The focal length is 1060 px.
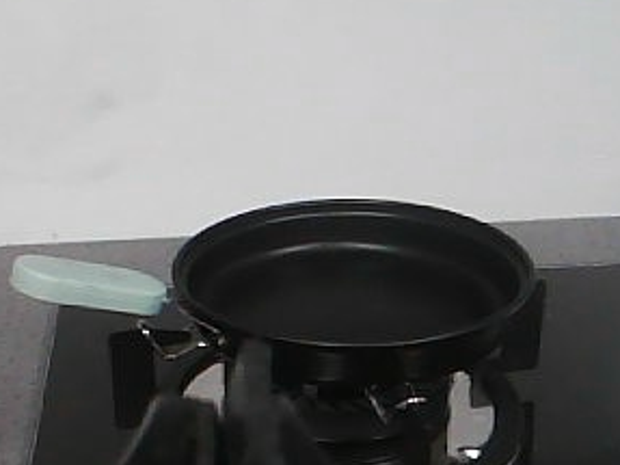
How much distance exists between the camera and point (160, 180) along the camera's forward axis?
761 mm

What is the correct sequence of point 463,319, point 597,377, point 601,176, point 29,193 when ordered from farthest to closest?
point 601,176, point 29,193, point 597,377, point 463,319

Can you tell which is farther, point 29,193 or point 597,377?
point 29,193

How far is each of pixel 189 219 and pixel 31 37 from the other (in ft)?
0.565

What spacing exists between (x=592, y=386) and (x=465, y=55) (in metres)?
0.278

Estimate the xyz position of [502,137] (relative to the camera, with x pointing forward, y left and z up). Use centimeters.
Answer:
(78.6, -14.0, 6.9)

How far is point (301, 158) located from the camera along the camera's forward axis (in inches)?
30.31

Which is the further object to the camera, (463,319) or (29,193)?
(29,193)

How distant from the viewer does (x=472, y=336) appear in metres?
0.435

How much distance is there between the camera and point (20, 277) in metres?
0.409

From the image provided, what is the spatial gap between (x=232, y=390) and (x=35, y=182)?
65.2 centimetres

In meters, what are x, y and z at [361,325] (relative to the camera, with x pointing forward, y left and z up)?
(0.519, -0.025, -0.045)

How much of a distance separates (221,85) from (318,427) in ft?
1.099

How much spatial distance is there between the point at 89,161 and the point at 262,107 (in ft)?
0.424

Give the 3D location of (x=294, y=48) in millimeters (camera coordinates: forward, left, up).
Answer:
(737, 11, 128)

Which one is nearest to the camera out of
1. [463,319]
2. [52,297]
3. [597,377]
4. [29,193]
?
[52,297]

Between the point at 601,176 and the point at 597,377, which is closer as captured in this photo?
the point at 597,377

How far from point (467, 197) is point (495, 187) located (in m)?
0.022

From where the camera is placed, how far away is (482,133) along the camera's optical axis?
0.783 meters

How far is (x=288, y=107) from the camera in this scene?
753 millimetres

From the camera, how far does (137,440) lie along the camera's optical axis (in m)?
0.109

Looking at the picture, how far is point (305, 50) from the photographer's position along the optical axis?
73.8cm

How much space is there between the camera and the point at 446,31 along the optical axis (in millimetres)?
748
